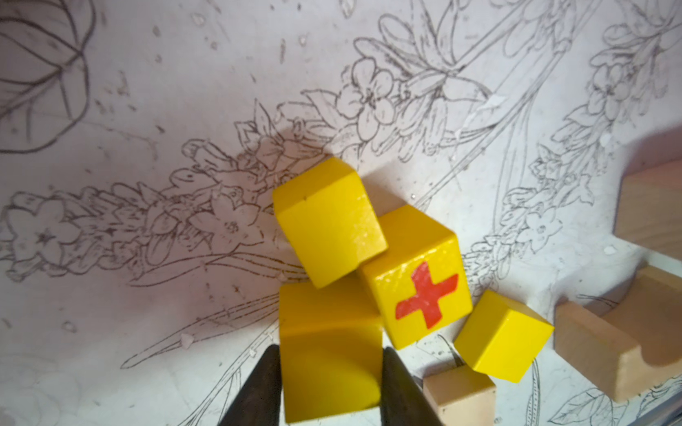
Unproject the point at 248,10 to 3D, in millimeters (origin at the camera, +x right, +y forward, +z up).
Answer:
(-27, 76, 54)

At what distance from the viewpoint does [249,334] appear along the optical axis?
0.107 m

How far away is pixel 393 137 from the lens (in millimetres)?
98

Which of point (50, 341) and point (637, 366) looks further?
point (637, 366)

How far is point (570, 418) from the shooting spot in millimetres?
180

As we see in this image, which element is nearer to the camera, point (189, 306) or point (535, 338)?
point (189, 306)

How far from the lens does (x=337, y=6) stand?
82mm

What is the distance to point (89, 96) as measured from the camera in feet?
0.241

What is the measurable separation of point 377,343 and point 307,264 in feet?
0.106

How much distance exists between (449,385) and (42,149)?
17.3 centimetres

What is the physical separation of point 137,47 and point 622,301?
0.241 meters

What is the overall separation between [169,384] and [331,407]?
0.067 metres

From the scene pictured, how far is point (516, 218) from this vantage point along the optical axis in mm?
122

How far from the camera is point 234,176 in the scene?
3.50 inches

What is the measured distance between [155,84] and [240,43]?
2.6cm

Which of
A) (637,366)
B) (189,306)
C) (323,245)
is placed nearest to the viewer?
(323,245)

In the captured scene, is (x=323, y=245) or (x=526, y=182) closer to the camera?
(x=323, y=245)

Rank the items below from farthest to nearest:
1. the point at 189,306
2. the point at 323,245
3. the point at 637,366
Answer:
the point at 637,366 → the point at 189,306 → the point at 323,245

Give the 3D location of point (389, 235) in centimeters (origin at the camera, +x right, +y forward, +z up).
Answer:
(1.6, 9.1, -0.7)

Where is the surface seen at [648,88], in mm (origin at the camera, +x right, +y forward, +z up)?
(129, 118, 49)

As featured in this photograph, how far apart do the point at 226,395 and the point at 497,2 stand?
17.1 centimetres

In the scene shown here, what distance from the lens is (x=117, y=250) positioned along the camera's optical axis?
87 millimetres

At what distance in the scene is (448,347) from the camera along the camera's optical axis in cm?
13.5
